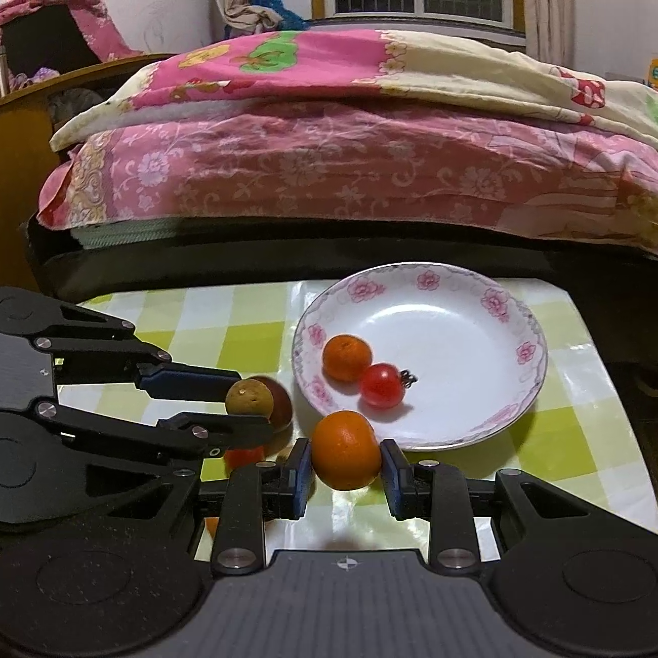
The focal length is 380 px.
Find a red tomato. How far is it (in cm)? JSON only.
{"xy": [382, 387], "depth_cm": 23.8}
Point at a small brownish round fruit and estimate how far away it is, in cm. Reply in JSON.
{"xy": [250, 396], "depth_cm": 17.7}
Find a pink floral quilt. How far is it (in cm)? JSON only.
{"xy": [371, 158], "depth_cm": 29.7}
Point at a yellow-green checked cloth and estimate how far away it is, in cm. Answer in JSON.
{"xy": [576, 439], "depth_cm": 22.2}
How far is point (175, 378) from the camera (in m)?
0.17
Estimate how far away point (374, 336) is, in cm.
30.0
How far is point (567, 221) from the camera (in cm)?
30.1
